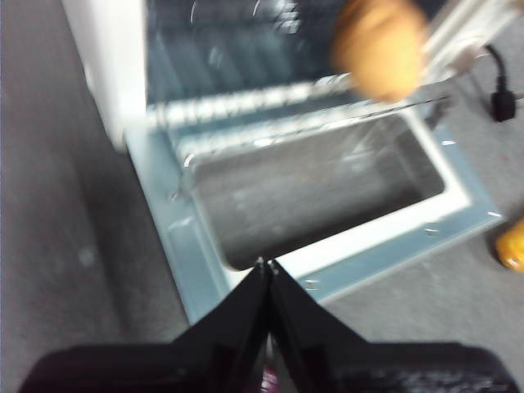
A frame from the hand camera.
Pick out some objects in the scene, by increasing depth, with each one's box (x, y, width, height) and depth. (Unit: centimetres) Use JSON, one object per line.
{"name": "yellow object", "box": [332, 0, 95, 102], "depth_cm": 26.9}
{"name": "white toaster oven", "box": [63, 0, 459, 323], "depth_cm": 30.5}
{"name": "black power plug", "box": [486, 45, 31, 77], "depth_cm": 44.5}

